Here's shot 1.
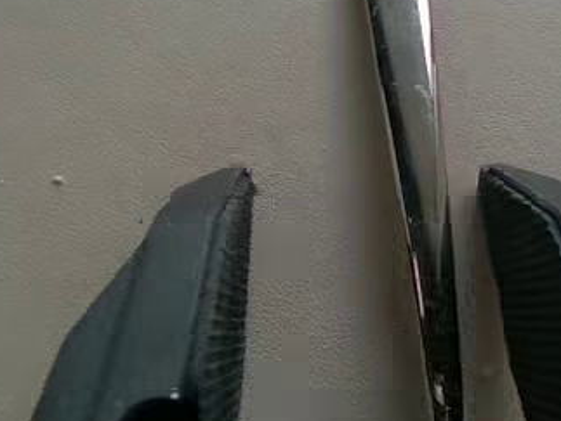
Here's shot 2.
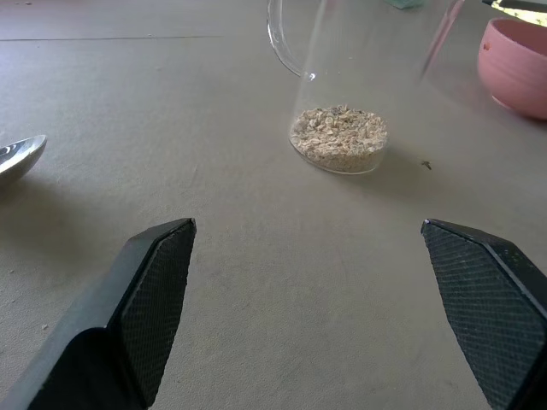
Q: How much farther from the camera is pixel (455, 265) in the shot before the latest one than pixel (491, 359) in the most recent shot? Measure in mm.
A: 42
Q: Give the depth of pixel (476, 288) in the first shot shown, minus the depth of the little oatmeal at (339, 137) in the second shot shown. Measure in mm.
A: -108
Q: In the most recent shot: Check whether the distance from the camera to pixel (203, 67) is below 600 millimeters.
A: Yes.
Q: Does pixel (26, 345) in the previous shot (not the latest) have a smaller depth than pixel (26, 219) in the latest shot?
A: Yes.
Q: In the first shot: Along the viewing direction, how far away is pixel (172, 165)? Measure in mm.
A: 106
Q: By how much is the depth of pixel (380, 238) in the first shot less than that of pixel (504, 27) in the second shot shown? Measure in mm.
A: 232
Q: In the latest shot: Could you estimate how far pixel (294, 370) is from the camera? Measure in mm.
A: 119
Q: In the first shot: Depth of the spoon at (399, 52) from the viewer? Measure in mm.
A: 105
